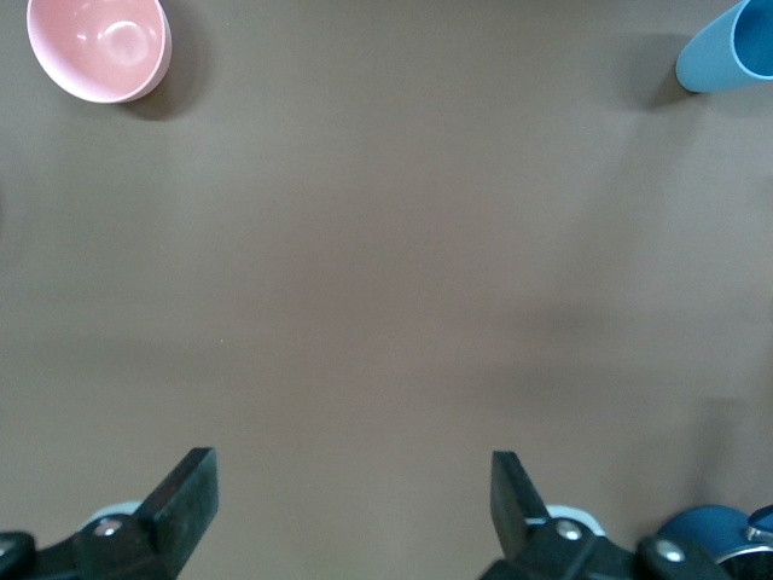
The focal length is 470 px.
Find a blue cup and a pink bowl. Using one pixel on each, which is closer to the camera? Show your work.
Blue cup: pixel (728, 57), depth ≈ 42.8 cm
Pink bowl: pixel (103, 48), depth ≈ 50.4 cm
Comparison: 42.8 < 50.4
Answer: blue cup
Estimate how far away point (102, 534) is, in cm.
10.1
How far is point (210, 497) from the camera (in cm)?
14.6
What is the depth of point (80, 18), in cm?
49.0
